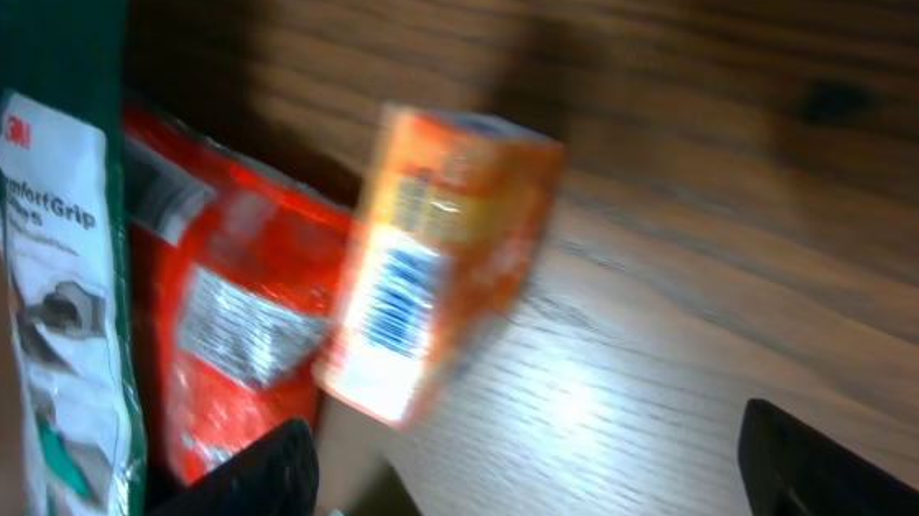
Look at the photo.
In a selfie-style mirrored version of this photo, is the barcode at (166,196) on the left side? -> No.
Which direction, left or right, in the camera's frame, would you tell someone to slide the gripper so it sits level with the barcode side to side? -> Left.
